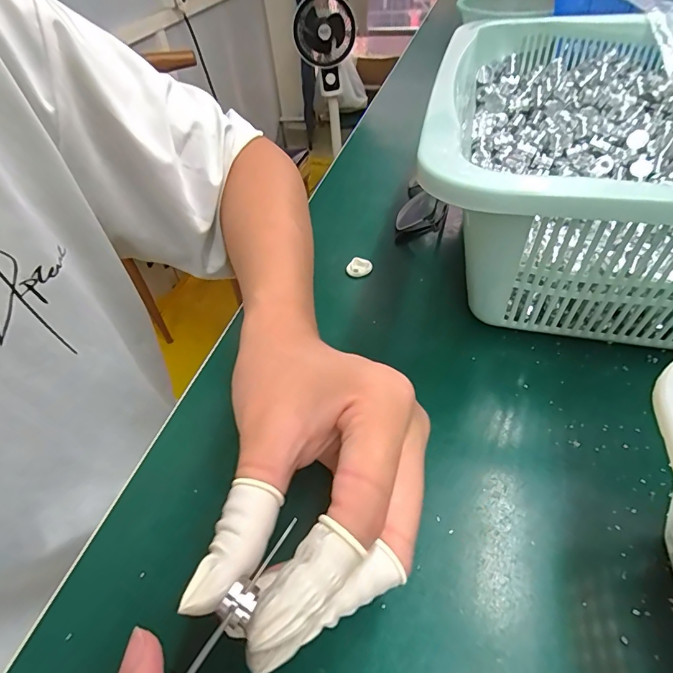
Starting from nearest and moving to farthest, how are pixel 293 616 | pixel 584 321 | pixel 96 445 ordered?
pixel 293 616 → pixel 584 321 → pixel 96 445

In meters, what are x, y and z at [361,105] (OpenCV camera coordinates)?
(0.118, -1.086, 2.026)

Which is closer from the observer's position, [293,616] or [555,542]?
[293,616]

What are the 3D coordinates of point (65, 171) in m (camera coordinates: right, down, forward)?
(-0.158, -0.096, 0.252)

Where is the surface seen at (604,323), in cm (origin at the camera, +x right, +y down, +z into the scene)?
(15.3, -0.8, 24.6)

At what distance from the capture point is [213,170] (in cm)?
32.8

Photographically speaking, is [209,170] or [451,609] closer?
[451,609]

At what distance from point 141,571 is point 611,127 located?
43.7 cm

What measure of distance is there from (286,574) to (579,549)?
0.451 ft

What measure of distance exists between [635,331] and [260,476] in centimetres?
22.3

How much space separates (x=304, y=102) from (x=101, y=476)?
218.5 centimetres

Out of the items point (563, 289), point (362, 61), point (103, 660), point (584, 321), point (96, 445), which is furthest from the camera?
point (362, 61)

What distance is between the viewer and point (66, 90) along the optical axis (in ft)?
0.790

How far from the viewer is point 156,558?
20.2cm

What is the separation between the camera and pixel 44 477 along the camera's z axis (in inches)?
10.25

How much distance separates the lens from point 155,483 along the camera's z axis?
22.3 cm

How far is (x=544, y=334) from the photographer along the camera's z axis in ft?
0.885

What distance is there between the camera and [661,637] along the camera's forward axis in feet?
0.538

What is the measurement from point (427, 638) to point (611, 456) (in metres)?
0.127

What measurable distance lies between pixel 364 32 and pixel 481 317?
6.249ft

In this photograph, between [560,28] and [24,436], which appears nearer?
[24,436]

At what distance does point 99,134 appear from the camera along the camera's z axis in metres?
0.267

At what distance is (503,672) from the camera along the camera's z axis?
162 mm
